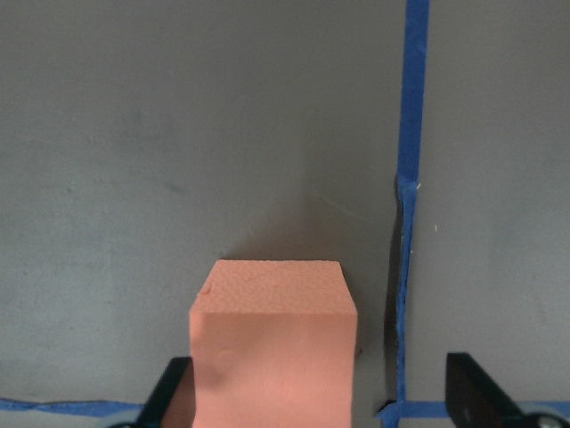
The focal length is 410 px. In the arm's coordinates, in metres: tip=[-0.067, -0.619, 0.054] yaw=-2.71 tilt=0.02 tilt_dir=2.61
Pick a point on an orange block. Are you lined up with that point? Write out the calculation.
Orange block: pixel (273, 323)
Where the gripper would land: (317, 364)
Gap right in the picture ≈ -0.016 m
Gap up in the picture ≈ 0.024 m
Picture right, in the arm's axes = (cos(yaw), sin(yaw)) = (cos(-2.71), sin(-2.71)) = (-0.908, -0.418)
Picture up, in the arm's axes = (-sin(yaw), cos(yaw)) = (0.418, -0.908)
Move = gap right × picture right + gap up × picture up = -0.016 × (-0.908, -0.418) + 0.024 × (0.418, -0.908) = (0.025, -0.015) m
Target = tip + move = (-0.067, -0.619) + (0.025, -0.015) = (-0.042, -0.634) m
Distance to move = √(0.025² + (-0.015)²) = 0.029 m
Lined up (within 0.02 m)? 0.029 ≥ 0.02, so no
